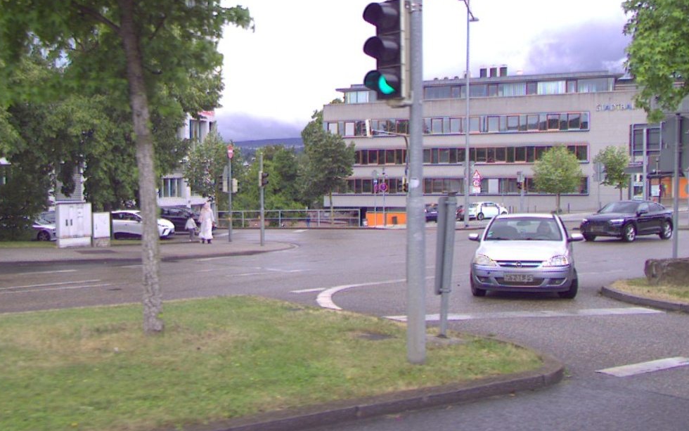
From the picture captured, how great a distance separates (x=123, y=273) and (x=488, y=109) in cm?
6764

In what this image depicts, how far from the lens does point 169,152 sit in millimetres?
25780

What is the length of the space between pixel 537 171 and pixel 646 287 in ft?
171

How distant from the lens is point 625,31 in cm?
1325

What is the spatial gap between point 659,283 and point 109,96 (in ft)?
31.7

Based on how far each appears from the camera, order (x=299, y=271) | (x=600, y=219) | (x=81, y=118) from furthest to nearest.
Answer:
1. (x=600, y=219)
2. (x=81, y=118)
3. (x=299, y=271)

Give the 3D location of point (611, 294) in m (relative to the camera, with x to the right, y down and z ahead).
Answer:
(4.22, 1.22, 12.18)

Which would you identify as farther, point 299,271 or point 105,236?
point 105,236

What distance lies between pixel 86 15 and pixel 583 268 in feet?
46.6

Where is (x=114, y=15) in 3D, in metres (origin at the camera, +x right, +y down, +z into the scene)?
(-2.18, -1.83, 6.29)

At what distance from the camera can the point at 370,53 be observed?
234 inches

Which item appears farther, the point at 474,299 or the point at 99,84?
the point at 474,299

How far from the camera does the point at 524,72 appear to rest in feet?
259

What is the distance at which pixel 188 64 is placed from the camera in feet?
22.2

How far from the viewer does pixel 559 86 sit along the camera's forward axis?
259 ft

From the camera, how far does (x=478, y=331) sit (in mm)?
7769

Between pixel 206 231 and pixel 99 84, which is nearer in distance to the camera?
pixel 99 84

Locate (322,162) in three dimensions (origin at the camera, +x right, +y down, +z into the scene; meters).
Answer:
(-1.49, -3.16, 42.99)

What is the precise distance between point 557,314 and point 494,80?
7315 centimetres

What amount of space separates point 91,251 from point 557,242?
1332 cm

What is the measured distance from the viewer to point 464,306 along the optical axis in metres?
10.5

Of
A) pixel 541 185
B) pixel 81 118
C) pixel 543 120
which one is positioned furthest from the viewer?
pixel 543 120

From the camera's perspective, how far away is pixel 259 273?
51.3ft
